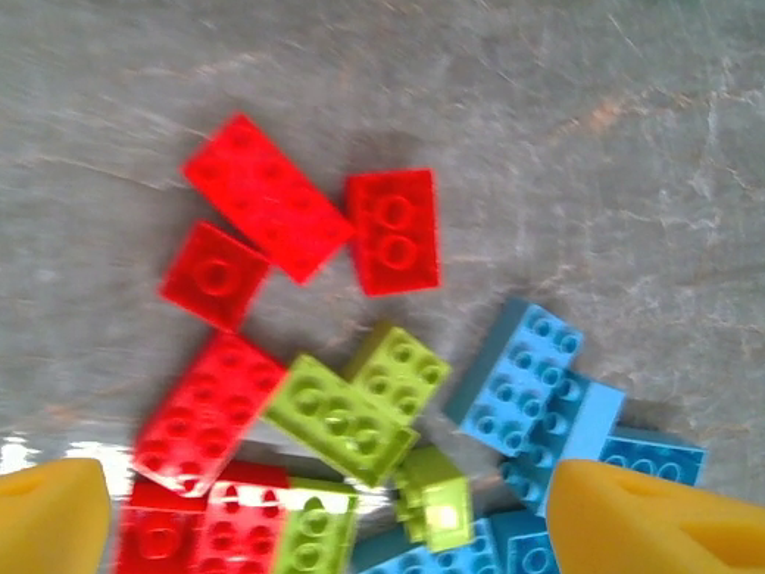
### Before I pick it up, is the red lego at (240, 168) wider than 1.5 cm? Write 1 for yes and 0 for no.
1

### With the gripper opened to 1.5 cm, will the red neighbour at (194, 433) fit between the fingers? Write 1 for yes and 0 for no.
0

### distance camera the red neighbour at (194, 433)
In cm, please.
22.4 cm

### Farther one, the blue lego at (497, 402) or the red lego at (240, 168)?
the blue lego

